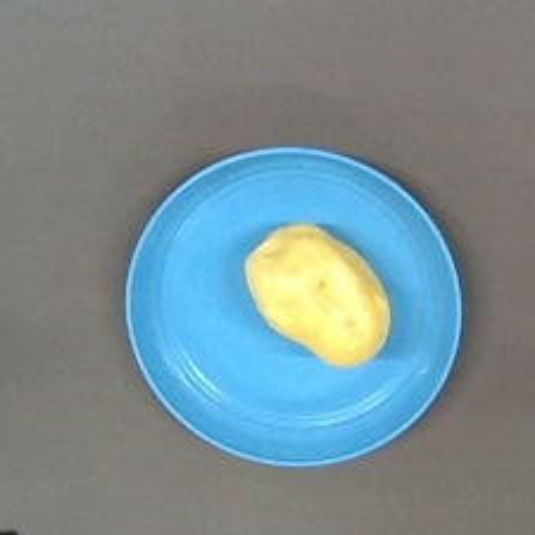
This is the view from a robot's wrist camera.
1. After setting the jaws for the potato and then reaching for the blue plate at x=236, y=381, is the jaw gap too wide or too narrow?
too narrow
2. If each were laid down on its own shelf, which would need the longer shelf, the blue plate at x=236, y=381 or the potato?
the blue plate
